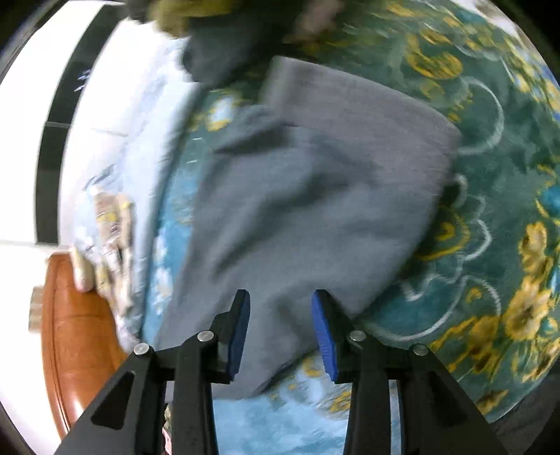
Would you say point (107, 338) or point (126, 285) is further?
point (107, 338)

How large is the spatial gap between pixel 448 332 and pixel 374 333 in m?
0.07

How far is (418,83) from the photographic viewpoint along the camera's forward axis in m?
0.12

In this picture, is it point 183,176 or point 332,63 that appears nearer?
point 332,63

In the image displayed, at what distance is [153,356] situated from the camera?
62mm

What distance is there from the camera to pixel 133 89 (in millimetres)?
1022

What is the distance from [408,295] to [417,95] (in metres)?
0.17

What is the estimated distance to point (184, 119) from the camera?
1.152ft

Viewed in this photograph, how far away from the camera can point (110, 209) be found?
0.55 metres

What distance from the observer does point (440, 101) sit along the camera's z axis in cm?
11.5

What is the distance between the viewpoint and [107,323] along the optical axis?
0.90m

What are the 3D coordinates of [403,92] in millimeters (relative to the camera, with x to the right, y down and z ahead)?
(111, -133, 136)

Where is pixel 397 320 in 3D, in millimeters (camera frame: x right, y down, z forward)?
(95, 65, 147)

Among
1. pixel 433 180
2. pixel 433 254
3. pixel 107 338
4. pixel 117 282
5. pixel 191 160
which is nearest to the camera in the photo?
pixel 433 180

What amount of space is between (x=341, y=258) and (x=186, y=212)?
31.0 centimetres

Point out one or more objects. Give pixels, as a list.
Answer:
- folded grey cloth (315, 182)

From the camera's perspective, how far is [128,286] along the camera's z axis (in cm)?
52.3

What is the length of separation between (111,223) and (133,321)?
0.32 m
